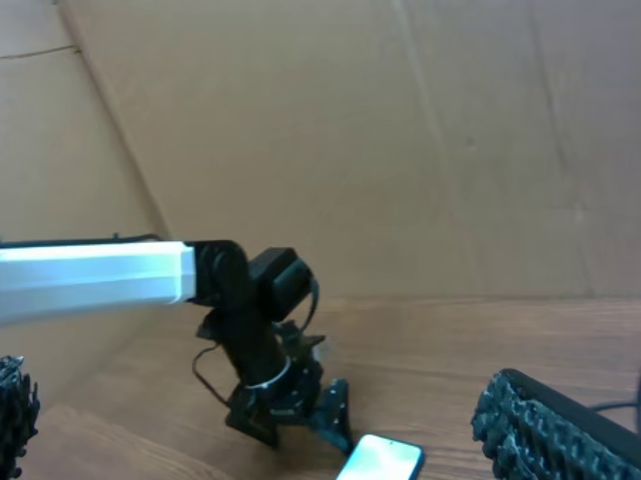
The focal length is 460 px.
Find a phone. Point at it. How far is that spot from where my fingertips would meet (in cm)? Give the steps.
Where the fingertips would meet: at (266, 391), depth ≈ 9.5 cm
Phone: at (387, 459), depth ≈ 47.9 cm
Ahead = object depth − fingertip depth = 47.9 − 9.5 = 38.4 cm
Right of the fingertips ≈ 12.5 cm
Down from the fingertips ≈ 21.3 cm
Straight-line distance = √(ahead² + right² + down²) = √(38.4² + 12.5² + 21.3²) = 45.7 cm
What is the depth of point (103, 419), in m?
0.807
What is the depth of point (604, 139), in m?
0.499
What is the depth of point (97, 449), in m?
0.732
